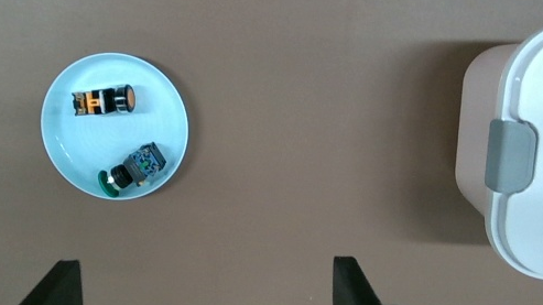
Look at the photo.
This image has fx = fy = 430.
Please say distance from gripper finger tip until the blue plate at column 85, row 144. [millimetres] roughly 428 millimeters
